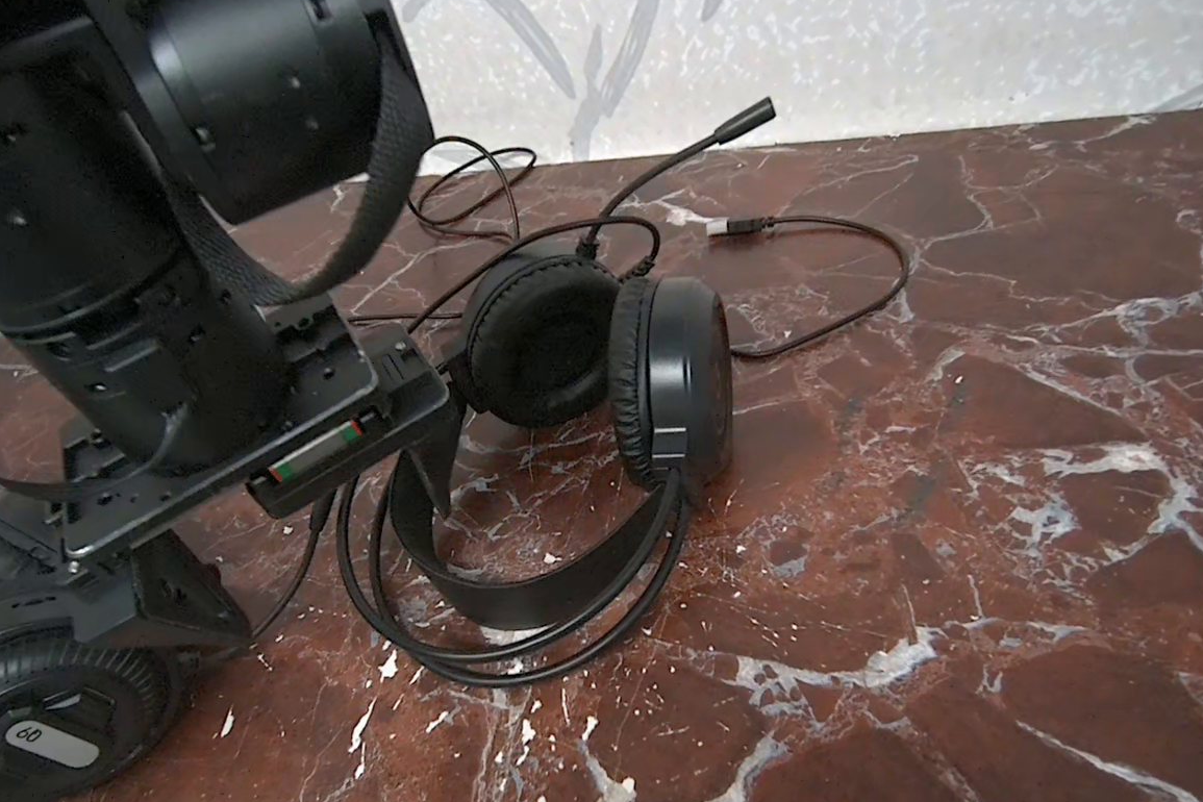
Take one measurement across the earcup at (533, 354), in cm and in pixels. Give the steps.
Physical size ≈ 9.5 cm
Edges: (525, 427), (546, 257)
Apparent size = √((546 - 525)² + (427 - 257)²) = 171 px
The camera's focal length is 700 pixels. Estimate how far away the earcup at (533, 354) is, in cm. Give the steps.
Depth = focal length × physical size / apparent size = 700 × 9.5 / 171 = 38.9 cm
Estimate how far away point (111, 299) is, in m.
0.185
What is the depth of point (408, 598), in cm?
37.7
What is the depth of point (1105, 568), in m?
0.306
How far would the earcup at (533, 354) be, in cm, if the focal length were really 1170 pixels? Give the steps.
Depth = focal length × physical size / apparent size = 1170 × 9.5 / 171 = 65.0 cm
